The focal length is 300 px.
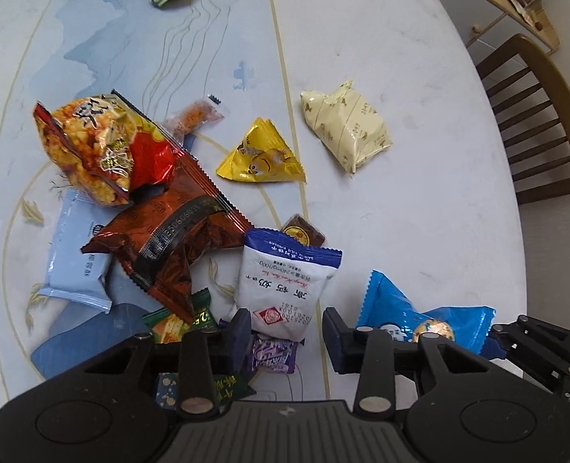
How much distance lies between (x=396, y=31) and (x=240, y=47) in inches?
8.53

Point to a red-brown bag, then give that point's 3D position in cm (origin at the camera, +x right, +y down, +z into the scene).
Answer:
(167, 233), at (-6.4, 0.1, 15.9)

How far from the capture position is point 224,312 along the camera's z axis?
217 millimetres

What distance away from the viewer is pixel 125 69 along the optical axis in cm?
22.5

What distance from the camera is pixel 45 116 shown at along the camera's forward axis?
13.8 centimetres

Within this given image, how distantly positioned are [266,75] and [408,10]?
0.29 metres

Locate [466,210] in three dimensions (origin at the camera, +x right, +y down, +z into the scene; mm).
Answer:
(199, -25, 292)

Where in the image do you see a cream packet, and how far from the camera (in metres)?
(346, 129), 0.227 metres

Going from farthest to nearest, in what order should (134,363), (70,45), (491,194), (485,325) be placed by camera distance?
(491,194) > (70,45) > (485,325) > (134,363)

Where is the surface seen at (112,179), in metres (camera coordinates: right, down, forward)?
(-0.099, -0.031, 0.153)

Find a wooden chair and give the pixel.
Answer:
(540,115)

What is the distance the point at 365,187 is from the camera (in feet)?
0.86

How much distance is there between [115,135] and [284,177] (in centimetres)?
12.7

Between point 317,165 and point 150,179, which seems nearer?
point 150,179

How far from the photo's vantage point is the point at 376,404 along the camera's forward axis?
6.0 cm

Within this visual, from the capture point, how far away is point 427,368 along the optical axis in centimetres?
7.7

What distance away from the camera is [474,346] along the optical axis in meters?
0.14

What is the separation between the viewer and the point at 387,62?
0.986 feet

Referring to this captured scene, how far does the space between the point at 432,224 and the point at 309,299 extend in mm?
160

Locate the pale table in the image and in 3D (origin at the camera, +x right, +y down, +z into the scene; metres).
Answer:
[391, 55], at (0.127, -0.214, 0.305)

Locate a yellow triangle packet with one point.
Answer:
(261, 156)

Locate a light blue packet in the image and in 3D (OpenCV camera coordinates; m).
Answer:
[74, 252], at (-0.148, 0.013, 0.176)
